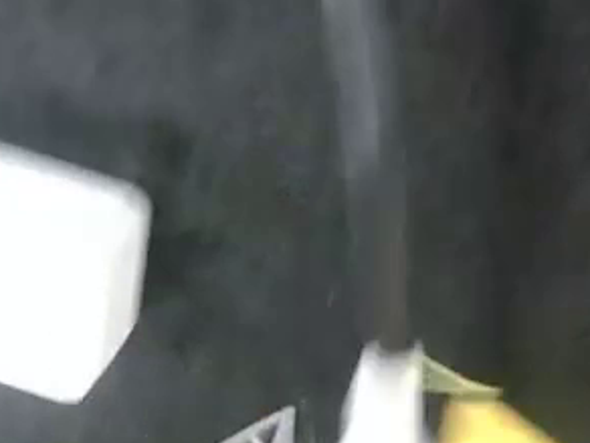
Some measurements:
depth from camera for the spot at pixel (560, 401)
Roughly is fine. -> approx. 17 centimeters
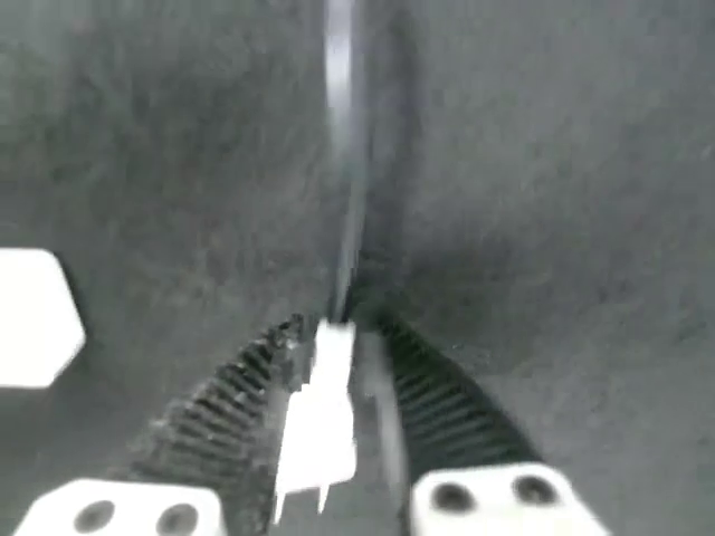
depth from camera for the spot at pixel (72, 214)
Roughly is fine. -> approx. 13 centimeters
